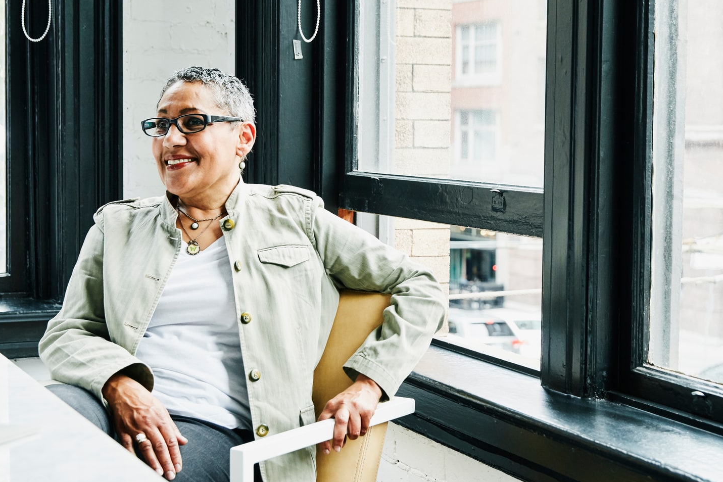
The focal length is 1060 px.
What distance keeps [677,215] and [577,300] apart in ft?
0.82

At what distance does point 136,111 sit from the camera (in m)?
3.31

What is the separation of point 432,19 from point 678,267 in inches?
41.9

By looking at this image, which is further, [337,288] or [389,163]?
[389,163]

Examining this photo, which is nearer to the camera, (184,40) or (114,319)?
(114,319)

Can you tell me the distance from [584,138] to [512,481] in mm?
695

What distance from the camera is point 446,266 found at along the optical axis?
2.72m

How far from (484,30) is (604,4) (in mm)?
546

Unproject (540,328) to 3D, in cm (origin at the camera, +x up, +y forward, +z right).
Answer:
(-19, 230, 39)

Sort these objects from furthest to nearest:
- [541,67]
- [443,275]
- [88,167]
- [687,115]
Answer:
[88,167] → [443,275] → [541,67] → [687,115]

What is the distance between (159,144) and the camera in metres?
2.31

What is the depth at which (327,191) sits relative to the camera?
3.14 metres

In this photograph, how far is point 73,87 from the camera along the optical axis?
10.7 feet

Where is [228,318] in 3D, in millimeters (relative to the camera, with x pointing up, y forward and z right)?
(-163, 2228, -280)

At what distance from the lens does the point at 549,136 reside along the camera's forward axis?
2.08 m

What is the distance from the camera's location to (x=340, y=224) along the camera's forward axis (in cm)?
230

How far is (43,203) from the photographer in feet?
11.0

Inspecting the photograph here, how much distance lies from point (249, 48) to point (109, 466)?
7.41 ft

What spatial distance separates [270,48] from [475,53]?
2.76 feet

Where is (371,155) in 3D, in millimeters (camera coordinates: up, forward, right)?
(246, 3031, 29)

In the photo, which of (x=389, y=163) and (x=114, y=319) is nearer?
(x=114, y=319)

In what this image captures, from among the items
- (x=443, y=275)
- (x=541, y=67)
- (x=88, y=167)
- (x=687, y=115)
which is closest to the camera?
(x=687, y=115)

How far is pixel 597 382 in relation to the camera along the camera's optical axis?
2050 mm
